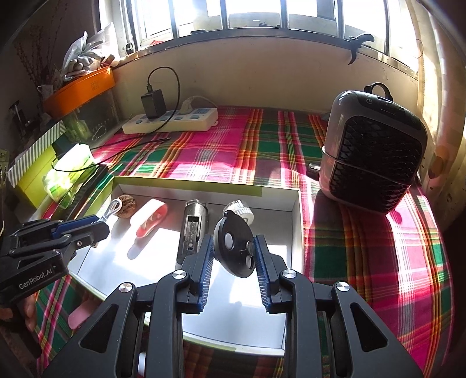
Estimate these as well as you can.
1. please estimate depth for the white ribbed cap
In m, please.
About 0.17 m
